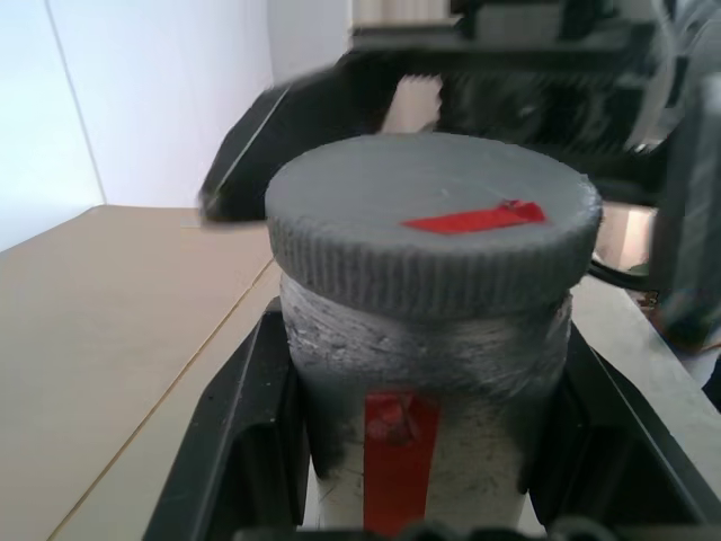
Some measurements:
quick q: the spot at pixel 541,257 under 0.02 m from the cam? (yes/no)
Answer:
no
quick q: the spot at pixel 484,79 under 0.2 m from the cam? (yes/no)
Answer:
yes
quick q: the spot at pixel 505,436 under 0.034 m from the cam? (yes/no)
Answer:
no
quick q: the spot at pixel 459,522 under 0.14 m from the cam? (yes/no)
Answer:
yes
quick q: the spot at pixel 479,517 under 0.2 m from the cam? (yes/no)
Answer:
yes
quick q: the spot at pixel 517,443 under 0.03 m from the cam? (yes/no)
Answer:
no
